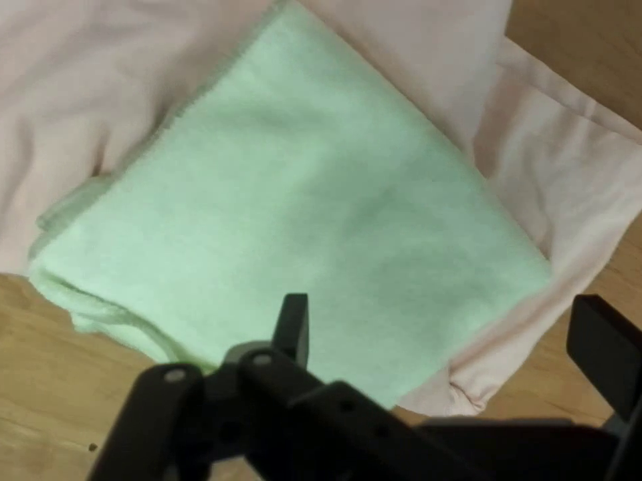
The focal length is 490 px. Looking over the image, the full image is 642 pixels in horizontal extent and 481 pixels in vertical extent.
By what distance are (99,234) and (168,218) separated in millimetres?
30

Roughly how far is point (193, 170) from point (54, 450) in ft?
0.689

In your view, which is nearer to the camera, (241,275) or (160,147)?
(160,147)

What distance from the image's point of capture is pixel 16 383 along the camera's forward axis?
0.281 m

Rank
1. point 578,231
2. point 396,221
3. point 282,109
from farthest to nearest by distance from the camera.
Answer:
point 578,231 > point 396,221 > point 282,109

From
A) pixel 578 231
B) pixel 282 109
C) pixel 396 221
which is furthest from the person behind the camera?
pixel 578 231

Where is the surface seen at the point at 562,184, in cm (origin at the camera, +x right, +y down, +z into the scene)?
(12.4, -2.9, 24.7)

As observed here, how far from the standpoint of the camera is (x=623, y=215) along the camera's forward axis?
256mm

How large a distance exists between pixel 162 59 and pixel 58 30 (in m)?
0.045

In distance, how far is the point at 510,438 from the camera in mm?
89

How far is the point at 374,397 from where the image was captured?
273 mm

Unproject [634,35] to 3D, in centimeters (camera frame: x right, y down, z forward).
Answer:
(14.6, -9.6, 22.2)

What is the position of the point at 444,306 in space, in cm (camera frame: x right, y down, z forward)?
(6.5, 3.5, 25.3)

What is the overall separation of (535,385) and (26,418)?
305 millimetres

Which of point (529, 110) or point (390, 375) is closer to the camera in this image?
point (529, 110)

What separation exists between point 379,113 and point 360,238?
5.9cm

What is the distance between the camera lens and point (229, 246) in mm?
225

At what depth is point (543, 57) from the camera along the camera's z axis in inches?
8.81

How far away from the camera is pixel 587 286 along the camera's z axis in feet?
0.905

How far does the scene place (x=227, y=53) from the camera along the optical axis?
0.679 feet

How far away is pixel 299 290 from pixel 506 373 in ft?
0.484

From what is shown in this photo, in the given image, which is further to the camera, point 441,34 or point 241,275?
point 241,275

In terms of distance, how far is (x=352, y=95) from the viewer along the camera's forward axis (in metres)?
0.197
